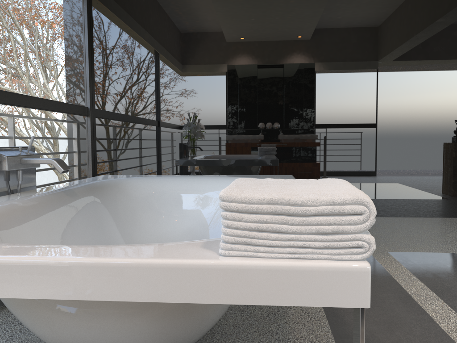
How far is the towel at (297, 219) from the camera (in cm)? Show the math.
Opposite edges: (221, 216), (375, 220)
Physical size: about 35.7 cm
Size in the image = sqrt((375 - 221)^2 + (220 - 216)^2) = 154 px
Focal length: about 400 px
Distance = focal length * physical size / size in the image = 400 * 35.7 / 154 = 92.7 cm
